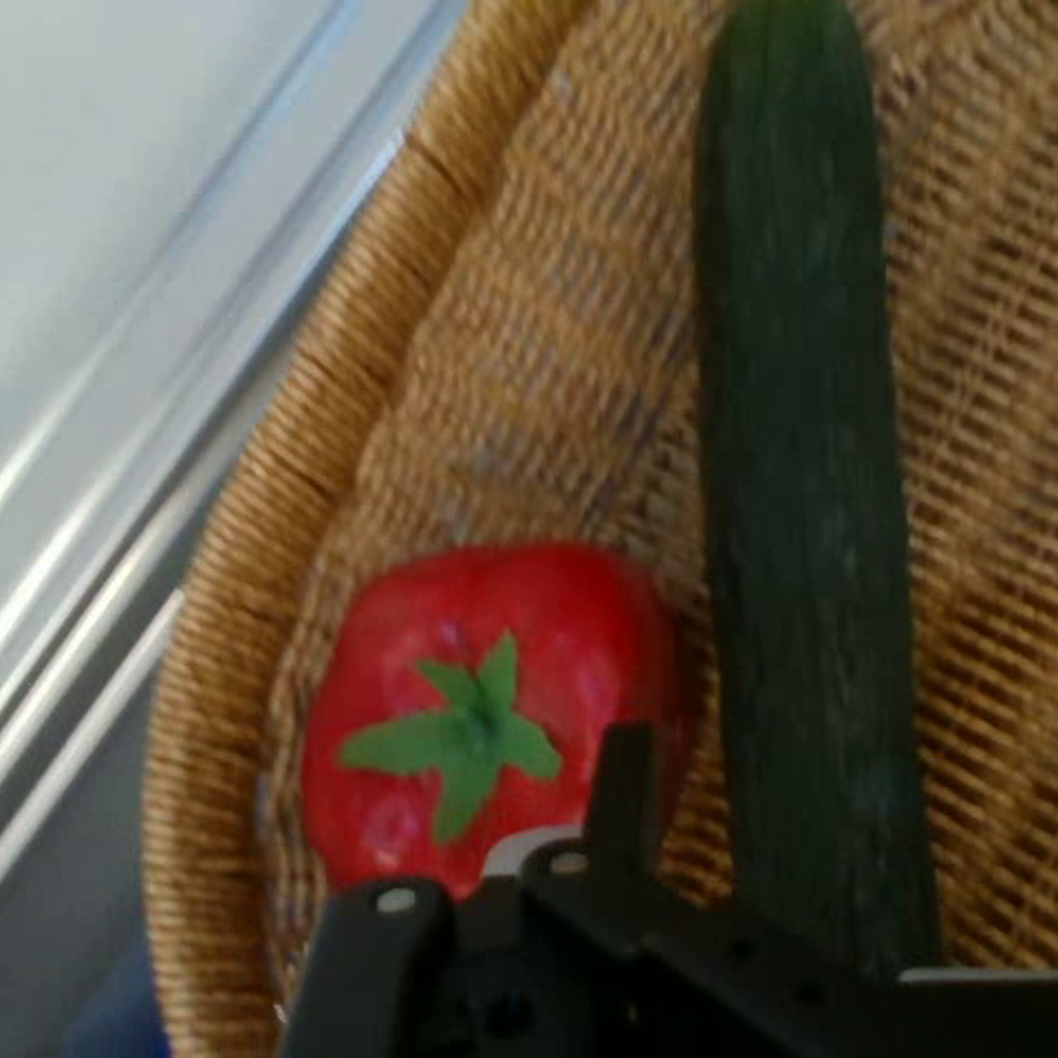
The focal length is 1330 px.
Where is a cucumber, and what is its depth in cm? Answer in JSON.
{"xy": [801, 474], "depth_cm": 24.5}
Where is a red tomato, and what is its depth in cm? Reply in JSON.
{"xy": [424, 765], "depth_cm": 23.3}
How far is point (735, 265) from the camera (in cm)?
25.6
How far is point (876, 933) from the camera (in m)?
0.231
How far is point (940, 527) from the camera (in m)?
0.279
